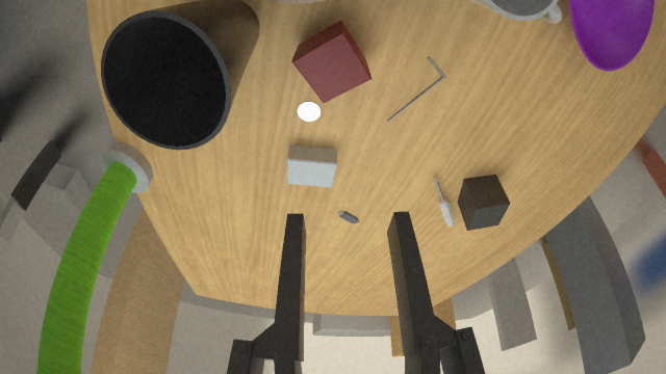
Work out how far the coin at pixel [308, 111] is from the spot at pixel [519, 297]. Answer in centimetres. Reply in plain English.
roughly 262.4 cm
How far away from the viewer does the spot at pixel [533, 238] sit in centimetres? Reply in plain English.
Maybe 47.5 cm.
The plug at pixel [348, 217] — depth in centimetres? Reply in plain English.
The camera is 38.0 cm from the plug at pixel [348, 217].
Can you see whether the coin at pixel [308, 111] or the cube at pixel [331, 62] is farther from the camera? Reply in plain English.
The farther one is the coin.
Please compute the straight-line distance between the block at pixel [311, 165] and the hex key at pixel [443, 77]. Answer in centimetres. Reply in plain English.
The distance is about 16.2 cm.
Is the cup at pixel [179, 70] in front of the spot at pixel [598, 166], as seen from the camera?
yes
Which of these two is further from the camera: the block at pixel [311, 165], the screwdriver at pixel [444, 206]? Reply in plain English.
I think the screwdriver.
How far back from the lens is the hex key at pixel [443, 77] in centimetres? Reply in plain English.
Its depth is about 21.5 cm.
